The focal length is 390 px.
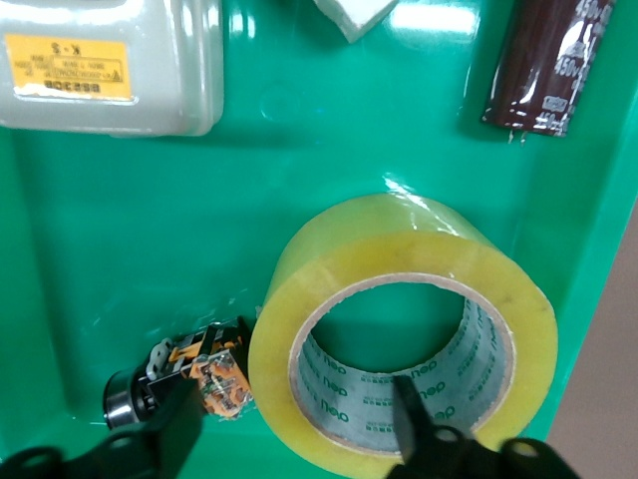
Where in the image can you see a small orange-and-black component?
[189, 375]

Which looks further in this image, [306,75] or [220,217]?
[220,217]

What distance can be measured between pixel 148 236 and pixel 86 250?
1.18 inches

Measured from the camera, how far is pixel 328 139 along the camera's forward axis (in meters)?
0.15

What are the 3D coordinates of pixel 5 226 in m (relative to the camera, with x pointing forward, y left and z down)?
(0.158, 0.131, -0.007)

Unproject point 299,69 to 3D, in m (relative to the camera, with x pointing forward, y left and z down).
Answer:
(0.145, 0.009, -0.066)

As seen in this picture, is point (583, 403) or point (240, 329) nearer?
point (240, 329)

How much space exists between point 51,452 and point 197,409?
0.181 feet

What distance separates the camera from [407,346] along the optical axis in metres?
0.19

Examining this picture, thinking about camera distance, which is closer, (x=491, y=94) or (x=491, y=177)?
(x=491, y=94)

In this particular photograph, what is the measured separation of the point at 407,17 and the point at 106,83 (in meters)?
0.10

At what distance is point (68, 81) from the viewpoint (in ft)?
0.33

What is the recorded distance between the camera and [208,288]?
180mm

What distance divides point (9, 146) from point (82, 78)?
81mm

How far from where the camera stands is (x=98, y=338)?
19.0 centimetres

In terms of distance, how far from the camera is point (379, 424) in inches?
6.69

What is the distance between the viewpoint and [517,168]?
0.519 feet

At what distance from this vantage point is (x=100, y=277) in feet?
0.58
